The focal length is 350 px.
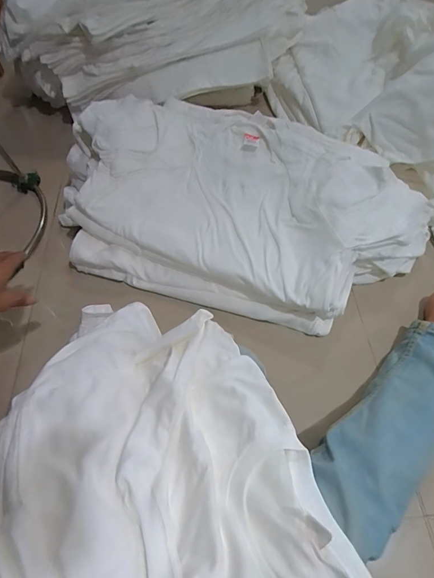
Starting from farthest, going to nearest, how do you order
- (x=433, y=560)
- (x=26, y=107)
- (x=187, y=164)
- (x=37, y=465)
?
(x=26, y=107)
(x=187, y=164)
(x=433, y=560)
(x=37, y=465)

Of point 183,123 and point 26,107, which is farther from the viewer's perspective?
point 26,107

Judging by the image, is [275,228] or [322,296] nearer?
[322,296]

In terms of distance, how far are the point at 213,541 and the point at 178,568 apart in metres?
0.038

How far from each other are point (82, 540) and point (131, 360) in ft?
0.650

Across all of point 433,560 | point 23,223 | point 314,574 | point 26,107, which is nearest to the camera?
point 314,574

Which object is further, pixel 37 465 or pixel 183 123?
pixel 183 123

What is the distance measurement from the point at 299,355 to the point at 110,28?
2.888ft

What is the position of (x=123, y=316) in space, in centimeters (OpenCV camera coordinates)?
(-15.0, 4.4, 56.2)

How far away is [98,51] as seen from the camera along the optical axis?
842 millimetres

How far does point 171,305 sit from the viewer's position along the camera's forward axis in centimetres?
65.6

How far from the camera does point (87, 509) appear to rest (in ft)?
1.124

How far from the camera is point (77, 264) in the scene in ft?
2.211

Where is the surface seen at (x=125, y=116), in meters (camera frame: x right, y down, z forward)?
(-0.182, -0.345, 0.691)

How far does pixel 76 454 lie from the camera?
375 millimetres

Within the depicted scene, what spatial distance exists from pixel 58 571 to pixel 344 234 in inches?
21.57

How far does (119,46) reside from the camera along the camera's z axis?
2.769ft

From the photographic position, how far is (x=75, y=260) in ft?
2.191

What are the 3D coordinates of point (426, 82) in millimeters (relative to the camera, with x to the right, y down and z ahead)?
(386, -381, 628)

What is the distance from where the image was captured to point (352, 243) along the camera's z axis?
56.7 centimetres

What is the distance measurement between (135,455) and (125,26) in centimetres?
93.1

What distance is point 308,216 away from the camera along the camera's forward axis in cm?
61.0

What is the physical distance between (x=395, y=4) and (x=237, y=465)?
47.10 inches
